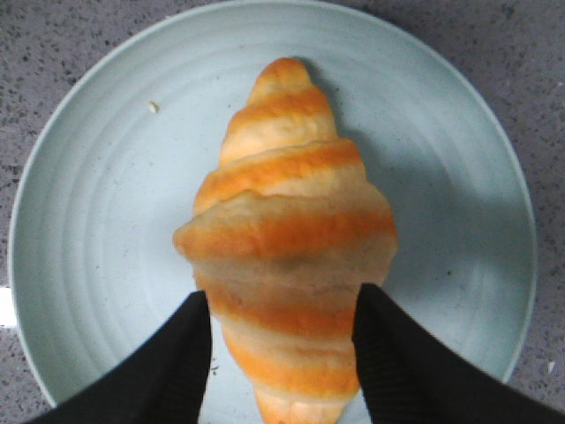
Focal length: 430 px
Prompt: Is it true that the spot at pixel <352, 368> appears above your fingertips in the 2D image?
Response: No.

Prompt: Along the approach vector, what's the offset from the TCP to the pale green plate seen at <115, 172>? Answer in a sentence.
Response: The forward distance from the fingertips along the tool axis to the pale green plate seen at <115, 172> is 8.2 centimetres.

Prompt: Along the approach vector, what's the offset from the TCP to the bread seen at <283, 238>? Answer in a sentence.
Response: The forward distance from the fingertips along the tool axis to the bread seen at <283, 238> is 3.3 centimetres.

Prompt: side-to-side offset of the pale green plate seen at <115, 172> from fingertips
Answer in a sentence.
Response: For the fingers to line up with the pale green plate seen at <115, 172>, the hand should shift 7.3 centimetres to the left.

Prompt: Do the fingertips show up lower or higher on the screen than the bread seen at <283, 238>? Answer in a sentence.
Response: The fingertips are lower in the 2D image.

